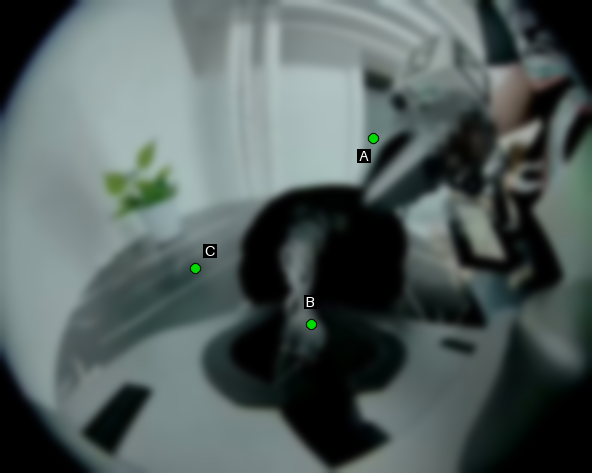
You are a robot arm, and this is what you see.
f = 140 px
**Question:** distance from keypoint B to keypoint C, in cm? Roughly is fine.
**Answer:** 21 centimetres

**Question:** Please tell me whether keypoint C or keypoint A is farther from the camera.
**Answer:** Keypoint A

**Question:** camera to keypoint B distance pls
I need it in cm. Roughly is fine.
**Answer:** 8 centimetres

